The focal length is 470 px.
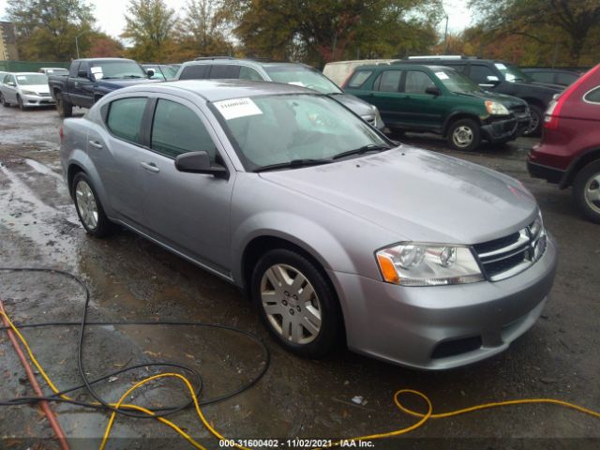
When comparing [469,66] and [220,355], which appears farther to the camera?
[469,66]

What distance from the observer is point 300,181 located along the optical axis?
9.52 ft

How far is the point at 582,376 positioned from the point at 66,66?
1918 inches

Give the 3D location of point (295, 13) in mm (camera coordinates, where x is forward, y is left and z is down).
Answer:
(24547, 222, -11116)

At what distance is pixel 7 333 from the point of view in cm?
329

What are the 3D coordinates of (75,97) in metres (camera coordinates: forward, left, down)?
(14.13, 6.80, -3.85)

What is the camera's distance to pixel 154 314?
11.5 ft

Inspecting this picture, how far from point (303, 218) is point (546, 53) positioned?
28370 mm

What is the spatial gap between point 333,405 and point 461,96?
8099 mm

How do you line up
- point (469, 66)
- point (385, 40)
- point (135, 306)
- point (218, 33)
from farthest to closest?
point (218, 33) → point (385, 40) → point (469, 66) → point (135, 306)

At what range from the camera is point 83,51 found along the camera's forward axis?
52.4 metres

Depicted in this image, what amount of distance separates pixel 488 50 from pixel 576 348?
29.4 m

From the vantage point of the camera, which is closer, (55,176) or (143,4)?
(55,176)

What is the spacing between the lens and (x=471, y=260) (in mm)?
2406

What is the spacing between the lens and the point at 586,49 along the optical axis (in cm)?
2334

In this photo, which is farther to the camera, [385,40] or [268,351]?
[385,40]

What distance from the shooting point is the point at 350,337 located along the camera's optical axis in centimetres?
257

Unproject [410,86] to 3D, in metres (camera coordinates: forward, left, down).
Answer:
(10.06, -2.37, -2.98)

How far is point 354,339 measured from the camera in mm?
2545

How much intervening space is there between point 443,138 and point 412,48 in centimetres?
2082

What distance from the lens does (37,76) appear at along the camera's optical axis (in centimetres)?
2022

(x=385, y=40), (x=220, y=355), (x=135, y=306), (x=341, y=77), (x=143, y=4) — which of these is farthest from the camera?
(x=143, y=4)

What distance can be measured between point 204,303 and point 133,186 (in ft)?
3.84
